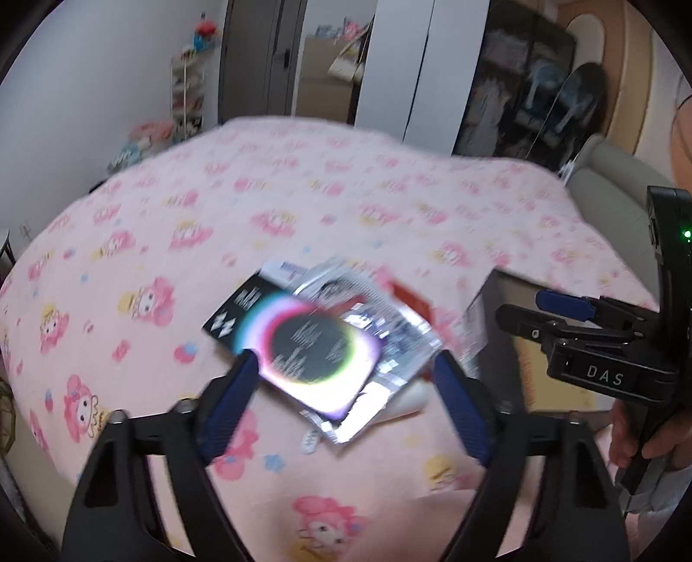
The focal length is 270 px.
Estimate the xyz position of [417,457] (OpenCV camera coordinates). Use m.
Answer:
(0.082, 0.195, 0.242)

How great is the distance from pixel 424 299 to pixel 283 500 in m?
0.350

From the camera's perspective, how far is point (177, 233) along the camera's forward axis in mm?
421

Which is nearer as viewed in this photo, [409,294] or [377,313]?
[377,313]

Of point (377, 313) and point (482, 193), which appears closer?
point (377, 313)

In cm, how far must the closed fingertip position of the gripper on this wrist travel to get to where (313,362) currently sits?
13.3

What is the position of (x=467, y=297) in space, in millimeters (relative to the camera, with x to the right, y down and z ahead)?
(222, 28, 445)

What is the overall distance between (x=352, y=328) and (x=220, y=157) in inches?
29.44

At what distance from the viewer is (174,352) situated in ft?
0.887

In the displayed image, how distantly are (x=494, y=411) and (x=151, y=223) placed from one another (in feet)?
1.942

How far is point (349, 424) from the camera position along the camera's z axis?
0.751 feet

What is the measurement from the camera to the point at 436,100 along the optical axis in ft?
4.930

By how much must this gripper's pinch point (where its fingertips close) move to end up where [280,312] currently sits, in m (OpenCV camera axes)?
(-0.070, -0.001, 0.155)

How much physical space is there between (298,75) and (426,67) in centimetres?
99.2

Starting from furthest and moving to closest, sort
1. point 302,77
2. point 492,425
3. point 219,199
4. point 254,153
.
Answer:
point 302,77 → point 254,153 → point 219,199 → point 492,425

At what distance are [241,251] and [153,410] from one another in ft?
0.939

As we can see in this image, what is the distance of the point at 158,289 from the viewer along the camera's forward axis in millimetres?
325

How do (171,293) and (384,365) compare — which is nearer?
(384,365)

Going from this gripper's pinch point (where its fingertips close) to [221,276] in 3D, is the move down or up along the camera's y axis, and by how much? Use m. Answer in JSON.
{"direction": "up", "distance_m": 0.043}

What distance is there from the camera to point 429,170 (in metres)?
0.858

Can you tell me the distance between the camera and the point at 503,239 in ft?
2.077

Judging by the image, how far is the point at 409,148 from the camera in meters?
0.958

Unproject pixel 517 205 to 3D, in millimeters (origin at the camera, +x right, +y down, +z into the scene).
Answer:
(668, -297, 839)

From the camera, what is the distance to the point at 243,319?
276mm

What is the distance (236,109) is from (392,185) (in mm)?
2485

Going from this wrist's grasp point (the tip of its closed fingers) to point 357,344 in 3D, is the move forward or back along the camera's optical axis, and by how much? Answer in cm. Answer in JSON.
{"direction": "forward", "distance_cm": 13.8}

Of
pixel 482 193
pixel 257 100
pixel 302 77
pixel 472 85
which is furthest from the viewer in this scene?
pixel 257 100
